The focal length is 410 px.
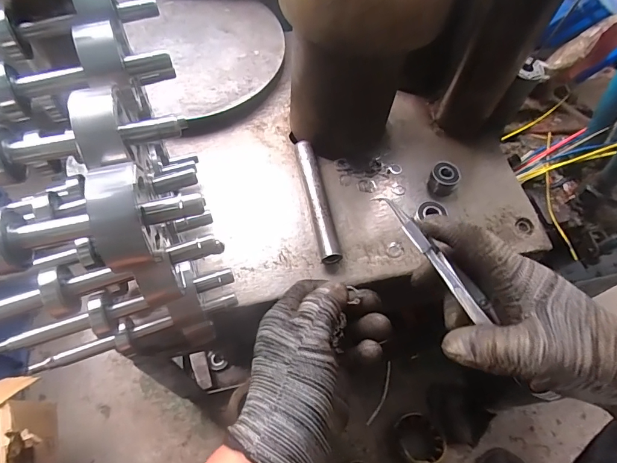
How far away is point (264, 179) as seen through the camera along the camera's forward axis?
0.45 m

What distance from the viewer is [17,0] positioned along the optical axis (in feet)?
0.85

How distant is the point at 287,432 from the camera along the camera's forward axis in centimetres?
25.1

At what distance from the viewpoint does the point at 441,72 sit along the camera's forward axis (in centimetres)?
49.4

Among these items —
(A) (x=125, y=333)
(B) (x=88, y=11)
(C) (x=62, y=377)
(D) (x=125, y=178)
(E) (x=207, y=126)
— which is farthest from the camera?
(C) (x=62, y=377)

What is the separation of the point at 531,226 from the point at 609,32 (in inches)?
14.68

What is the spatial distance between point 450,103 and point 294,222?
0.23 metres

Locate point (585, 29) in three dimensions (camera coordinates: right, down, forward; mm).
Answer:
(421, -306, 620)

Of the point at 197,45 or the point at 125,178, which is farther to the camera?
the point at 197,45

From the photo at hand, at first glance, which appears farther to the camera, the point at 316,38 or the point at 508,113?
the point at 508,113

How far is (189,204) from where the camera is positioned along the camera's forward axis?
0.675 ft

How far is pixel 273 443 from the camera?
0.25 m

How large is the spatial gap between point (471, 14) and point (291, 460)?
1.497ft

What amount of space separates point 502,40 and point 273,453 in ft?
1.35

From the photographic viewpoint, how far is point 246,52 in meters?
0.52

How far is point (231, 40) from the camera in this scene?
529 millimetres

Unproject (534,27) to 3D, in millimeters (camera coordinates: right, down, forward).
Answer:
(212, -191, 384)

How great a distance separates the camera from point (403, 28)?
31.3 cm

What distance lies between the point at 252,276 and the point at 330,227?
0.296ft

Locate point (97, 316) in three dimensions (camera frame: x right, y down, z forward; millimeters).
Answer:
(-142, 57, 274)

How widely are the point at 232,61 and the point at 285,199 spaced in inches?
7.82

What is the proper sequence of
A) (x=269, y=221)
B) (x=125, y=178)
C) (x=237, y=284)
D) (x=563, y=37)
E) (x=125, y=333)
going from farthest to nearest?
(x=563, y=37) > (x=269, y=221) > (x=237, y=284) > (x=125, y=333) > (x=125, y=178)

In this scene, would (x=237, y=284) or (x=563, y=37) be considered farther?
(x=563, y=37)
